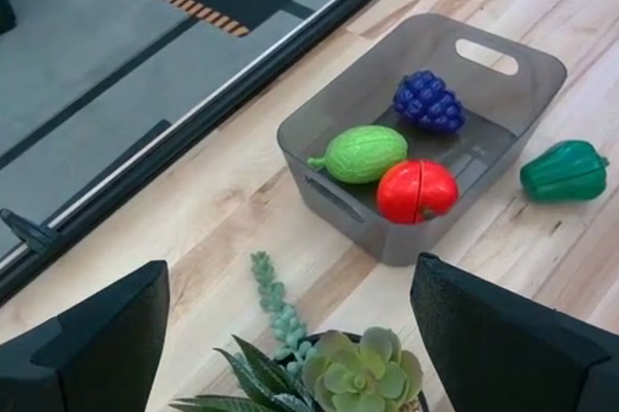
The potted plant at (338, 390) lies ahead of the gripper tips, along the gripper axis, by 9.9 centimetres.
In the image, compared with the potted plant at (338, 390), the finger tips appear higher.
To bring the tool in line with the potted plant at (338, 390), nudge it right.
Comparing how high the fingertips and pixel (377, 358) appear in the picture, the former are higher.
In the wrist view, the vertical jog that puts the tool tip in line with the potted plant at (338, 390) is 12.7 centimetres down.
